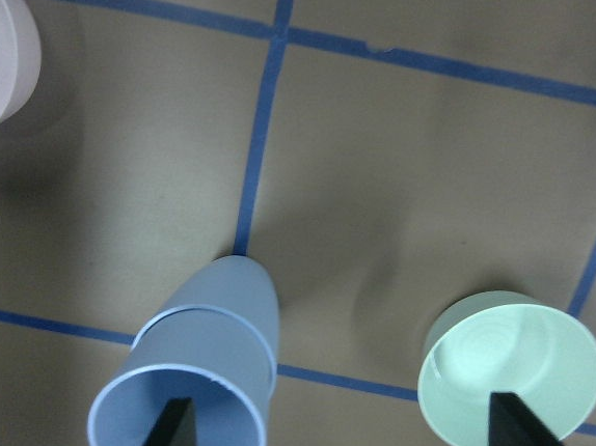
Q: Camera distance of pixel column 152, row 346? Use centimetres. Roughly is fine. Don't use digits.
A: twenty-two centimetres
Q: Camera distance of pixel column 341, row 277? Use centimetres. Roughly is fine. Don't use digits.
A: thirty-four centimetres
Q: Camera distance of pixel column 393, row 369? Use centimetres. Roughly is fine. Don't use digits.
A: thirty-six centimetres
Q: Camera distance of pixel column 386, row 423? Use centimetres. Roughly is fine. Don't use digits.
A: thirty-eight centimetres
Q: Camera distance of pixel column 425, row 117? Use centimetres. Roughly is fine. Don't use digits.
A: thirty-one centimetres
Q: Camera distance of pixel column 269, row 438? Use centimetres. Roughly is fine. Don't use digits.
A: thirty-nine centimetres
Q: How far does the camera sit from pixel column 15, row 44? Use centimetres. Roughly is fine. Don't use digits.
A: twenty-eight centimetres
